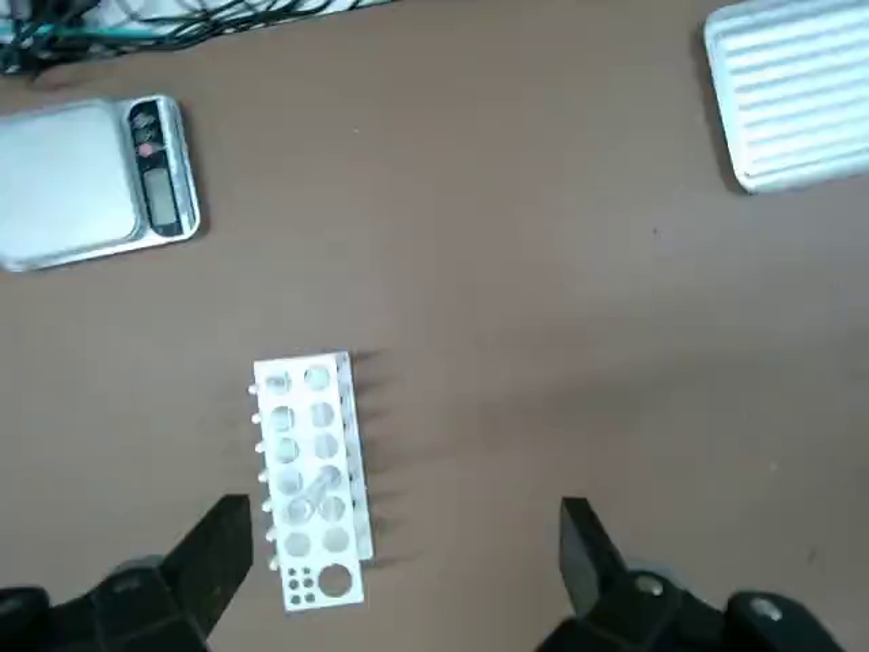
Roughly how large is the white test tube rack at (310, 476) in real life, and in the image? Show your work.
Physical span: about 22.5 cm
Opposite edges: (298, 358), (329, 606)
Span in the image = sqrt((329 - 298)^2 + (606 - 358)^2) = 250 px
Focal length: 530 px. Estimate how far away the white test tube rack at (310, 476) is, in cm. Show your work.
Depth = focal length * physical span / span in the image = 530 * 22.5 / 250 = 47.7 cm
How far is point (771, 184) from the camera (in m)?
0.56
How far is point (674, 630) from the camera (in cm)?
8.6
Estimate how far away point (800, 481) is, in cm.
57.6
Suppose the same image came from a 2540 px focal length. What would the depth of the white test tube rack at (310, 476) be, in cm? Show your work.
Depth = focal length * physical span / span in the image = 2540 * 22.5 / 250 = 228.6 cm
